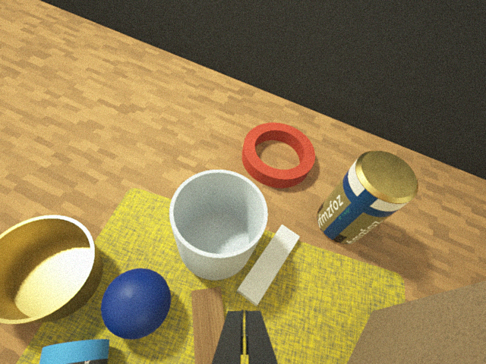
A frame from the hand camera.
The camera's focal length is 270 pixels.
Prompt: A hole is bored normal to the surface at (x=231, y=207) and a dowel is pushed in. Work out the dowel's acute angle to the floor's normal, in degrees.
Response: approximately 88°

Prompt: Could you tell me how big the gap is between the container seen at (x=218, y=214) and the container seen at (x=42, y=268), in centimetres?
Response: approximately 7.8 centimeters

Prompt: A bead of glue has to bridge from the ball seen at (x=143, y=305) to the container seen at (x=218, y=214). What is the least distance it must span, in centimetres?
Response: approximately 2.7 centimeters

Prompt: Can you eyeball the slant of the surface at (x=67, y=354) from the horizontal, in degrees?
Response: approximately 6°

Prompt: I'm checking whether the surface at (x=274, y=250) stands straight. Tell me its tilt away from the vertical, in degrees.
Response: approximately 90°

